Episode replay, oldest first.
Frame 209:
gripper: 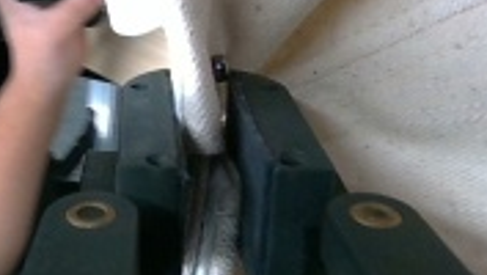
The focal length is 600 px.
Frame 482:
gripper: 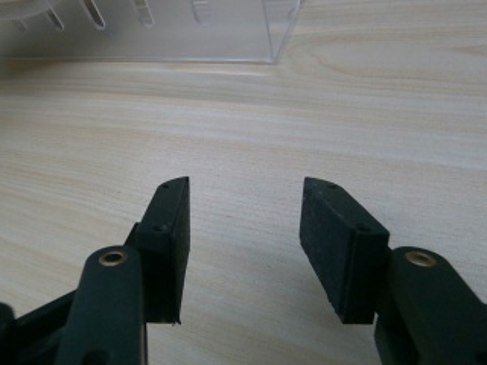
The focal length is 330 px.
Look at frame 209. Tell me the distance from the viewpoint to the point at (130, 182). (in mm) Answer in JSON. {"result_mm": 77}
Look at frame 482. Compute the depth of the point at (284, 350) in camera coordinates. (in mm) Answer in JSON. {"result_mm": 116}
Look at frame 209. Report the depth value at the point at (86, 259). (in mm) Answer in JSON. {"result_mm": 63}
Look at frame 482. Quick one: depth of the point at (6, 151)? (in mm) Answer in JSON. {"result_mm": 212}
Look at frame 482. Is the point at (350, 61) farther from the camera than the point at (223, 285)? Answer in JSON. {"result": true}
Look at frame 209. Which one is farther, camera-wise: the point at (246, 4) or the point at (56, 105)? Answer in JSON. {"result": "point at (56, 105)"}
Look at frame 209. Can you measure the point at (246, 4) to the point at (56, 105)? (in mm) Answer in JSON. {"result_mm": 374}
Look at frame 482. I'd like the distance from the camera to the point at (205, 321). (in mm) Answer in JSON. {"result_mm": 127}
